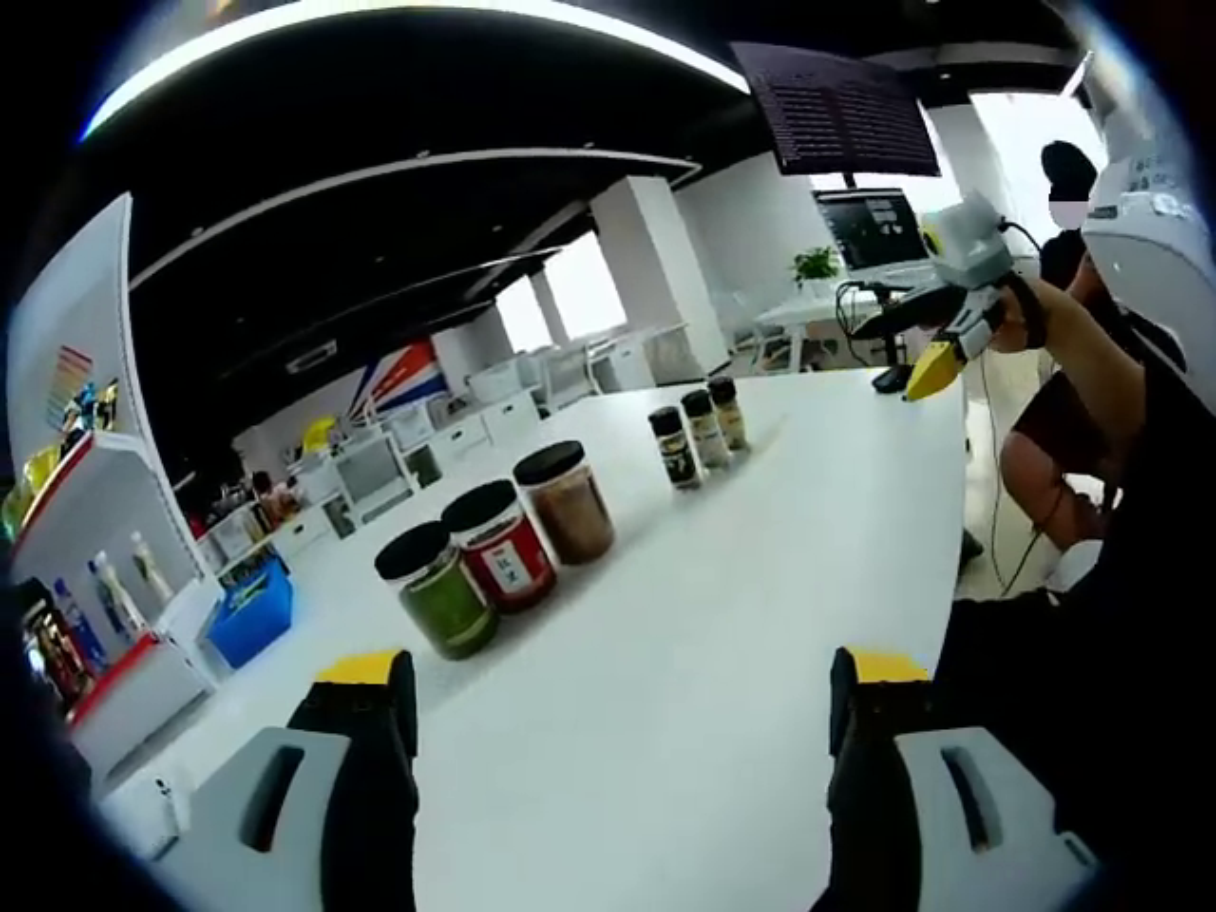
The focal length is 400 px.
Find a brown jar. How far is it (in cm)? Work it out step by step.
Pixel: (555, 475)
Endpoints: (541, 517), (597, 489)
Apparent size = sqrt((597 - 541)**2 + (517 - 489)**2) = 63 px
Physical size ~ 6.9 cm
Depth = focal length * physical size / apparent size = 400 * 6.9 / 63 = 43.8 cm
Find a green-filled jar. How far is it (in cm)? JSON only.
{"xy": [420, 561], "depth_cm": 32.1}
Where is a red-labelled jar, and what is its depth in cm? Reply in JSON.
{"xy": [487, 521], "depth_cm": 36.3}
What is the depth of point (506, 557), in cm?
37.7
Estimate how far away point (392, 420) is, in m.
2.130
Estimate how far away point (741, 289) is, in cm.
472.1
